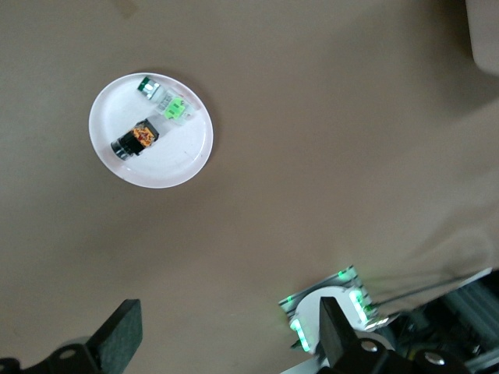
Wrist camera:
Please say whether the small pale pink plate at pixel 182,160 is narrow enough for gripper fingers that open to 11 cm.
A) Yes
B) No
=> B
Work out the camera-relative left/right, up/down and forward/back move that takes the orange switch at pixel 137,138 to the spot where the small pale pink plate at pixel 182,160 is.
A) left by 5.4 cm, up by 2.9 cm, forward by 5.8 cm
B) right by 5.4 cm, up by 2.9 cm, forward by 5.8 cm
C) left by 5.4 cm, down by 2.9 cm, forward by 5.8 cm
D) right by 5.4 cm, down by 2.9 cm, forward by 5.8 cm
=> D
